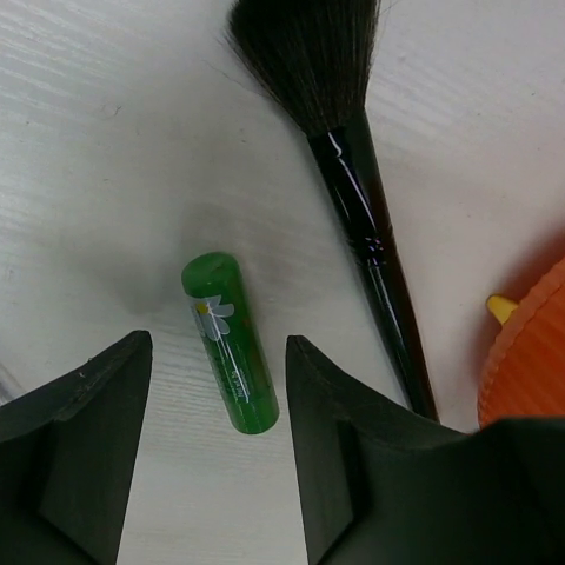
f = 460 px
Input: Pick the green tube near column 212, row 279 as your reference: is the black brush near column 306, row 50 to the left or to the right in the frame?
Output: Right
Input: In terms of width, is the green tube near column 212, row 279 larger than 30 mm?
Output: No
Input: The green tube near column 212, row 279 won't move. To reach it, does the black brush near column 306, row 50 go up or down in the image?
Output: Down
